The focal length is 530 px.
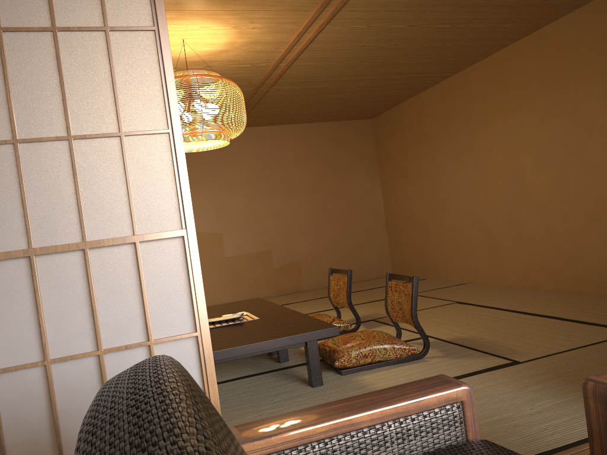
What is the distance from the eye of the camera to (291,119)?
749 centimetres

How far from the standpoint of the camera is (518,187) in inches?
215

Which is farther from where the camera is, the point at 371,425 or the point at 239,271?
the point at 239,271

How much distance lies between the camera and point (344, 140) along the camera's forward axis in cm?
812

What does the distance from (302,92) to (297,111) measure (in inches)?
39.3

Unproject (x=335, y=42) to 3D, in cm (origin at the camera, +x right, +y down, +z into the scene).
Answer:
(27, -168, 453)

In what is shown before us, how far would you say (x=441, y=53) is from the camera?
207 inches

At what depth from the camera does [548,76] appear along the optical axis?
4888 millimetres

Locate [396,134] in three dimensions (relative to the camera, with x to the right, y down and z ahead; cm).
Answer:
(136, -150, 763)

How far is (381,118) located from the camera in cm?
799

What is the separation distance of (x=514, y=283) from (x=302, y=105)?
3.34 m

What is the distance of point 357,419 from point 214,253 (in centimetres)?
640

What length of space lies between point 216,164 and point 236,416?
513 cm

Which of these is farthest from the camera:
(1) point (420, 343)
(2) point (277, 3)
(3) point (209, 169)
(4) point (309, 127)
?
(4) point (309, 127)

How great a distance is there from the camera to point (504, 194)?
5.66m

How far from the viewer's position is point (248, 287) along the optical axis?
7.60m

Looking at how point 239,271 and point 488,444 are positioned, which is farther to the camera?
point 239,271

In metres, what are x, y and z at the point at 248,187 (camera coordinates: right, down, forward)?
(-0.80, -0.73, 7.63)

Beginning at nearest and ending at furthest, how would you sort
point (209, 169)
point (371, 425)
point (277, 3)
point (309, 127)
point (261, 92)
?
point (371, 425)
point (277, 3)
point (261, 92)
point (209, 169)
point (309, 127)

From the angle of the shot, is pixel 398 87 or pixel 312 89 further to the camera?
pixel 398 87

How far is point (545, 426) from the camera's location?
2208 millimetres

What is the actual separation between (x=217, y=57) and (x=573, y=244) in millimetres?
3638

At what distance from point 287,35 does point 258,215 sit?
3.74 m
